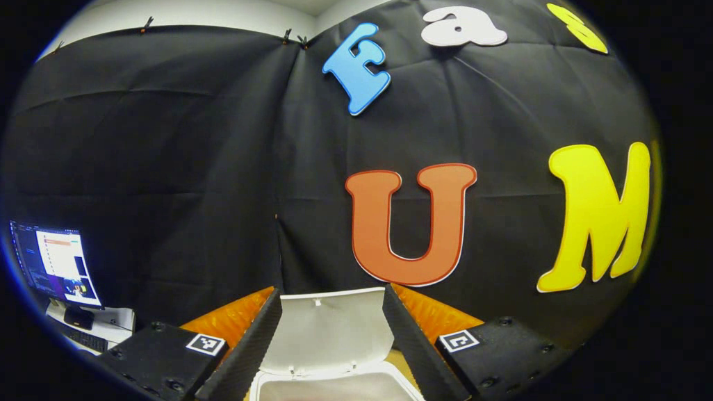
Is the gap between the camera and the spot at (487,105) smaller than 6in? Write 1 for yes and 0 for no.
0

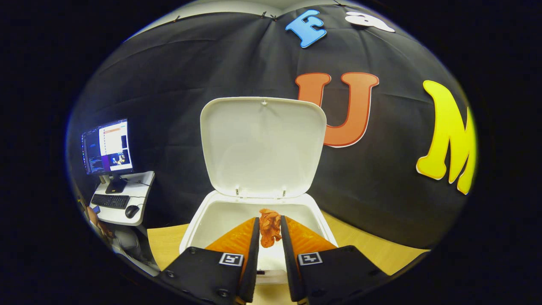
Is the gap between the camera and the spot at (177,131) smaller than 20in? Write 1 for yes and 0 for no.
0

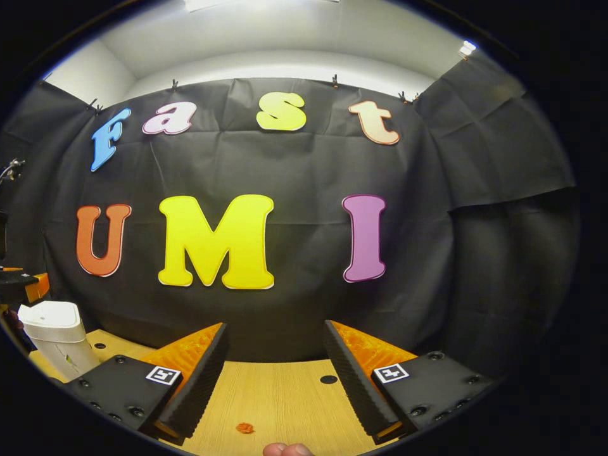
Is the gap between the camera and the spot at (258,177) smaller than 47in? Write 1 for yes and 0 for no.
1

